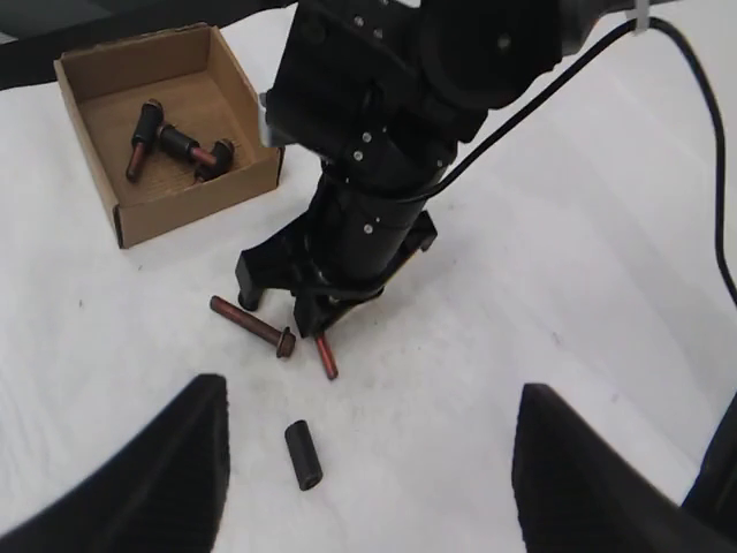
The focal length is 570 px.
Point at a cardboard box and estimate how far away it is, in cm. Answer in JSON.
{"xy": [185, 68], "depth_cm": 52.9}
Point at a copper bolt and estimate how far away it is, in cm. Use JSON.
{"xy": [324, 348], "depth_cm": 39.2}
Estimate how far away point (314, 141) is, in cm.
28.9
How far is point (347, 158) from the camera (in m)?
0.29
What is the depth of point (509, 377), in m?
0.42
